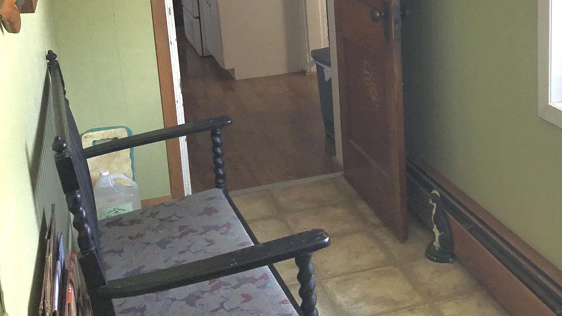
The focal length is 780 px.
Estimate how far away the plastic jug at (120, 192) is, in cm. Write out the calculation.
Edge pixels: (105, 170), (105, 218)
Real size ≈ 20.2 cm
Size in pixels = 218 - 170 = 48 px
Distance = focal length * real size / size in pixels = 780 * 20.2 / 48 = 328.2 cm
